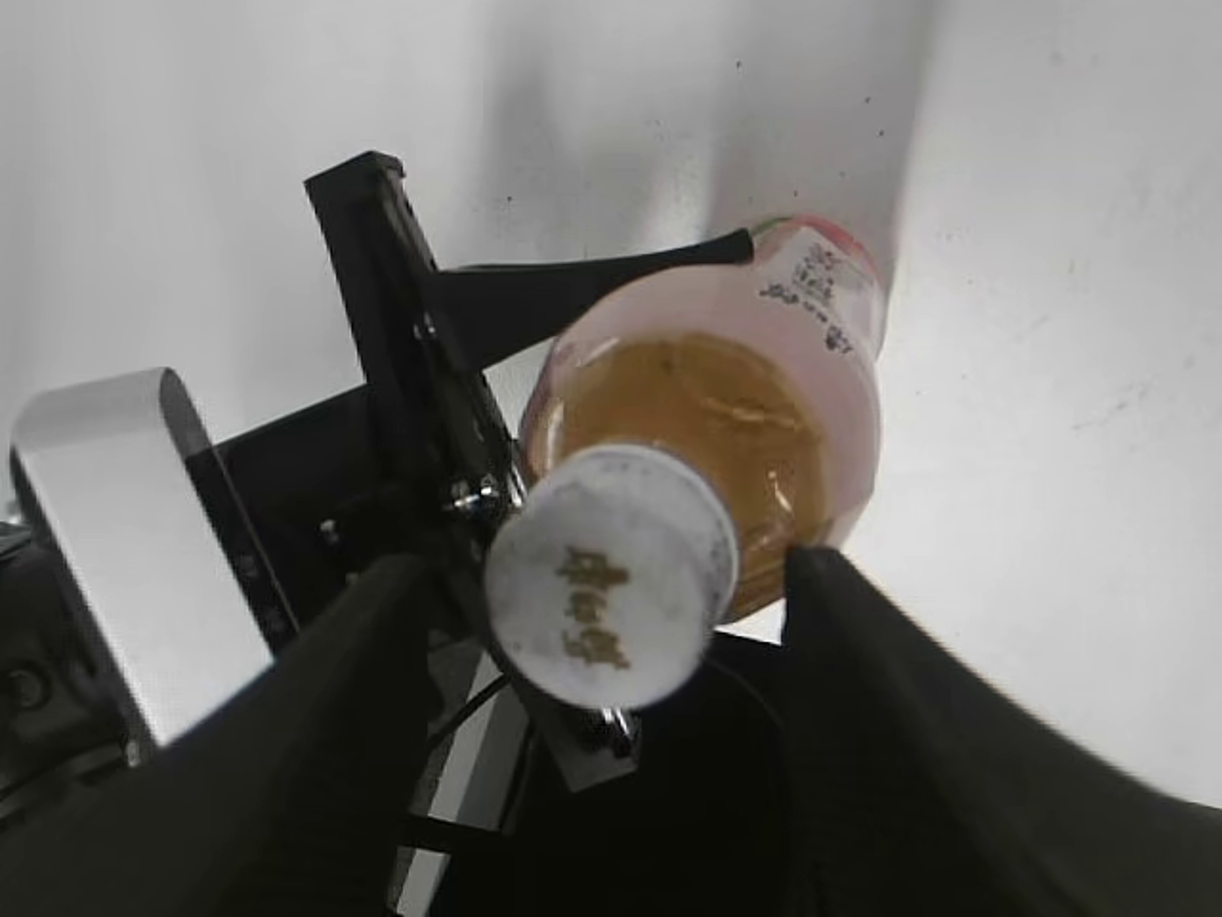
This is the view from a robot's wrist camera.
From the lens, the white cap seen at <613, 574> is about 10.3cm away.
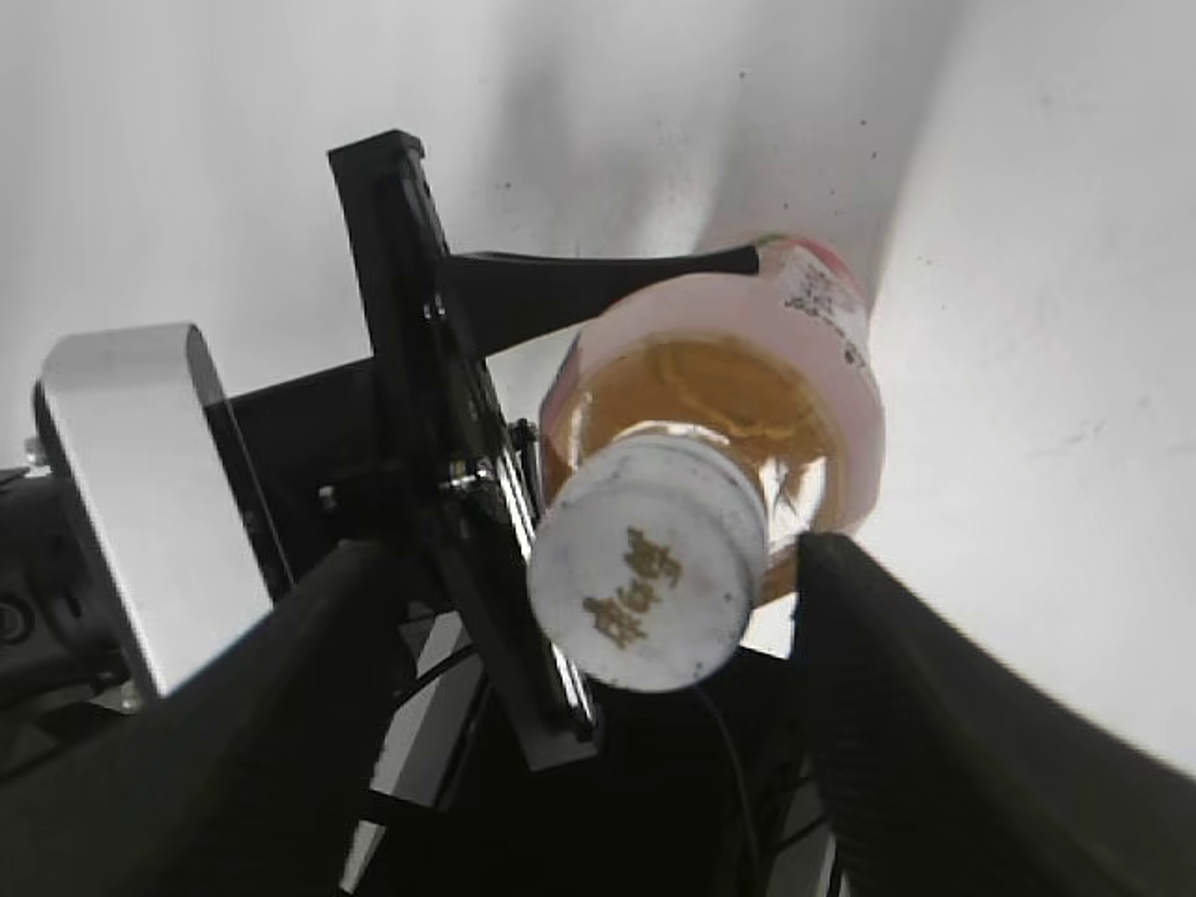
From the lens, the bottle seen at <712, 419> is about 13.5cm away.
